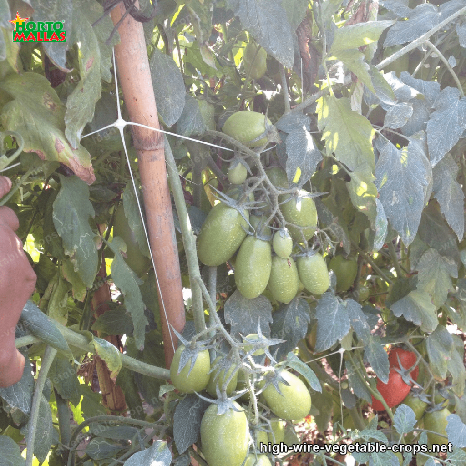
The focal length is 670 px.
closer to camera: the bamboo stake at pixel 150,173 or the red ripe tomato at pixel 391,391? bamboo stake
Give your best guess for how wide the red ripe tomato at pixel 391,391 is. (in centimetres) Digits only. 5
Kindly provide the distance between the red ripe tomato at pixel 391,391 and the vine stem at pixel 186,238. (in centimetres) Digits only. 42
